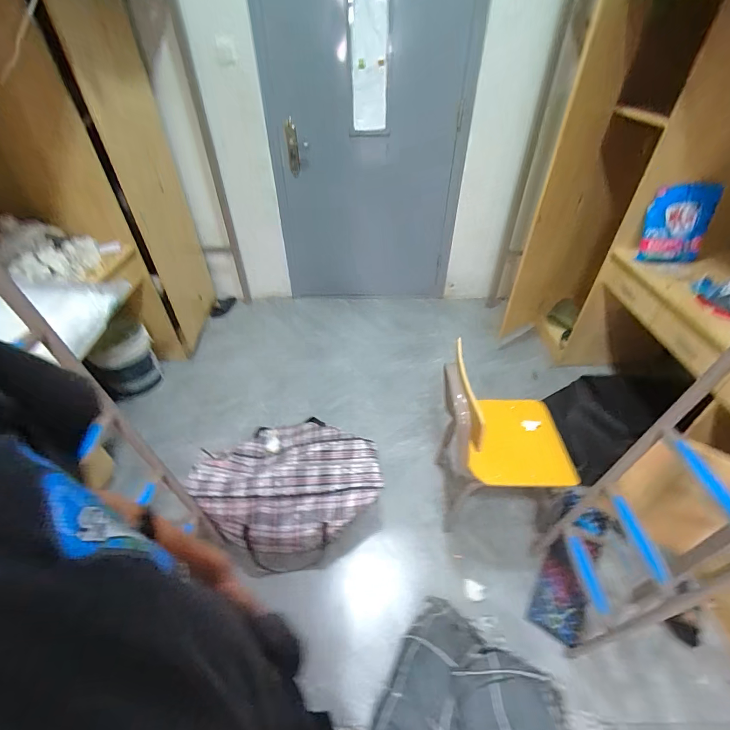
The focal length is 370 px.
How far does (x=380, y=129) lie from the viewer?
222.9cm

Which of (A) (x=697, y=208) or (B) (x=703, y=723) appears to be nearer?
(B) (x=703, y=723)

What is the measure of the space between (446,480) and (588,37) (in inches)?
70.24

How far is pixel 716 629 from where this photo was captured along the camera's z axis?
1.181m

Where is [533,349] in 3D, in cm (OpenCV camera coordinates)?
(102.0, -9.4, 224.4)

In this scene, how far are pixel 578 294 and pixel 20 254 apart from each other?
293.5 centimetres

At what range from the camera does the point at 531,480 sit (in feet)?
4.069

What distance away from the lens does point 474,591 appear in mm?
1311

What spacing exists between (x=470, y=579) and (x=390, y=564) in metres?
0.295

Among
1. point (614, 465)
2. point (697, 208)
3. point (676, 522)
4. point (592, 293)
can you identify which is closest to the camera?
point (614, 465)

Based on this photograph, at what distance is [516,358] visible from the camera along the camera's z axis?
2.244m

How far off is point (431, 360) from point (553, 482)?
117.4cm

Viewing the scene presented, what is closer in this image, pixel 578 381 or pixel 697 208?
pixel 697 208

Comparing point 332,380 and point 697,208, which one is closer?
point 697,208

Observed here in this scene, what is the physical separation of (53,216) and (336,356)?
1.508 m

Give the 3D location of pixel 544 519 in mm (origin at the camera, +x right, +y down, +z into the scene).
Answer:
(703, 606, 1450)

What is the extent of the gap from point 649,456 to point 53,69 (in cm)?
251.0

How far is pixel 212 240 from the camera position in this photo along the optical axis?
257.3 centimetres

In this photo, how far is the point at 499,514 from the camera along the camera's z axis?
59.29 inches

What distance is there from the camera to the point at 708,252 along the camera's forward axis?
70.25 inches

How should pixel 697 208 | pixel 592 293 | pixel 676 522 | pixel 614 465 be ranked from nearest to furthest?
pixel 614 465 < pixel 676 522 < pixel 697 208 < pixel 592 293

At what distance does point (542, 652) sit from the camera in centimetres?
118.6

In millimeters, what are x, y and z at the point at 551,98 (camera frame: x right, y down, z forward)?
(969, -1388, 1929)
